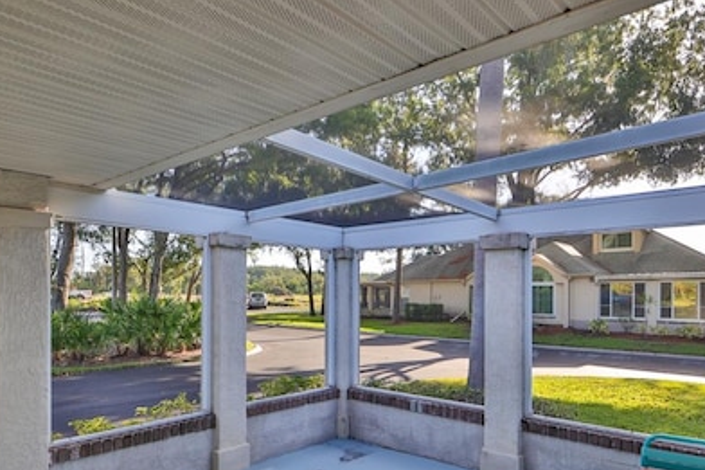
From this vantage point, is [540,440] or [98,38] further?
[540,440]

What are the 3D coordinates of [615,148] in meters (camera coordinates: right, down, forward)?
(1.64, -0.51, 3.19)

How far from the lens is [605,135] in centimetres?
324

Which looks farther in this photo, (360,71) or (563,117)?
(563,117)

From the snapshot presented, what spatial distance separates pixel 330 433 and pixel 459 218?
11.2ft

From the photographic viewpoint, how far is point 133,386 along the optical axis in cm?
611

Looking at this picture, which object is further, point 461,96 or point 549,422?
point 549,422

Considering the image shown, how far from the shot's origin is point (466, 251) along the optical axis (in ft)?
29.1

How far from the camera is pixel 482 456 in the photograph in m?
5.19

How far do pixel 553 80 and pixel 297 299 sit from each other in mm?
5008

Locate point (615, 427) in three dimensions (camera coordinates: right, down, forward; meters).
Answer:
(2.70, 2.00, 4.85)

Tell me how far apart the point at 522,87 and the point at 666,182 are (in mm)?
1801

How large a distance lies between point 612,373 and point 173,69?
6952 millimetres

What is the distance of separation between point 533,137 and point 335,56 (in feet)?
7.01

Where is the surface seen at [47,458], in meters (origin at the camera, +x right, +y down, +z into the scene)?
(-2.59, 1.89, 3.69)

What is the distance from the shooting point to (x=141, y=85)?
2.38m

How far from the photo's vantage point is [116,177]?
158 inches

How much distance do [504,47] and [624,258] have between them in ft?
20.7

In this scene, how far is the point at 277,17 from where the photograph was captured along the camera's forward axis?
1.88m

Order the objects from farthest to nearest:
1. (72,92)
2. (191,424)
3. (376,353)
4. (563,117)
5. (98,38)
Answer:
(376,353), (191,424), (563,117), (72,92), (98,38)

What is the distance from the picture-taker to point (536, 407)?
539cm

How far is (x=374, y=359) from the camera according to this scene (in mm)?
7423

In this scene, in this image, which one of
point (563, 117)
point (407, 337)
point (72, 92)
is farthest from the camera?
point (407, 337)
